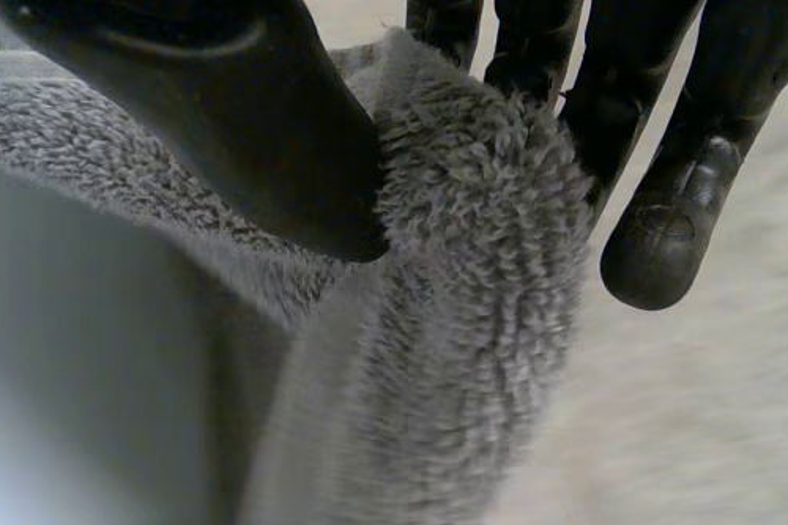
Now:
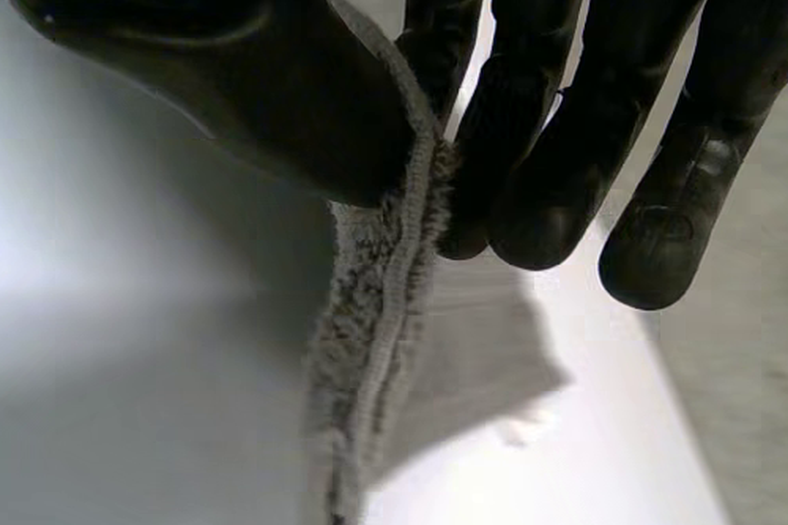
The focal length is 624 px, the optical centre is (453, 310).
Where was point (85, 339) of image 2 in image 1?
out of view
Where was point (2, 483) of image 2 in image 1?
out of view
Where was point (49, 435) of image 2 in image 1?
out of view
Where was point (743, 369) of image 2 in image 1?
out of view
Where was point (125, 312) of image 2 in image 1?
out of view
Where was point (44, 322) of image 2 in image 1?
out of view
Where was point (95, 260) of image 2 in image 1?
out of view
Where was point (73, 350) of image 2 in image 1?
out of view
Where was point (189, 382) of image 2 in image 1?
out of view
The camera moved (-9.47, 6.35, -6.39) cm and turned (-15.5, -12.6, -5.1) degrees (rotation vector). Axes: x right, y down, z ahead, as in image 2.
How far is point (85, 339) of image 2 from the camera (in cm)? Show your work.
Same point in image 1: out of view, so can't triangulate
Estimated depth ≈ 20.4 cm
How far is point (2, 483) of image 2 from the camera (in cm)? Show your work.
Same point in image 1: out of view, so can't triangulate
Estimated depth ≈ 17.5 cm
